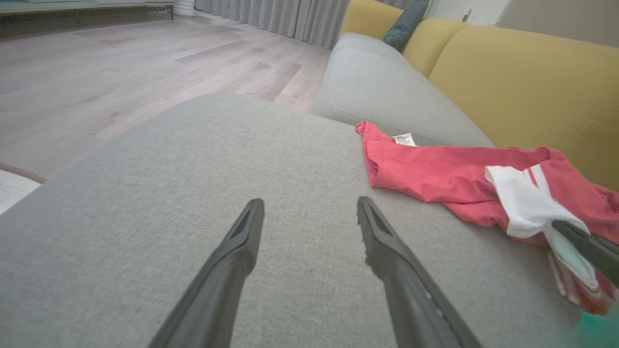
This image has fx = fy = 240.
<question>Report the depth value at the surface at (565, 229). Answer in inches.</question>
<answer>8.4 in.</answer>
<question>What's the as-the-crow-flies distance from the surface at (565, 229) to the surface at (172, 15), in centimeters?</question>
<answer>341.6 cm.</answer>
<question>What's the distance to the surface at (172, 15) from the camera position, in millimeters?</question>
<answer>2477 mm.</answer>
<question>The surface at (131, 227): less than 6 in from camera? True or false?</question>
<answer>False.</answer>
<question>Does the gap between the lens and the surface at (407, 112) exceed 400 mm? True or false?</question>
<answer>True.</answer>
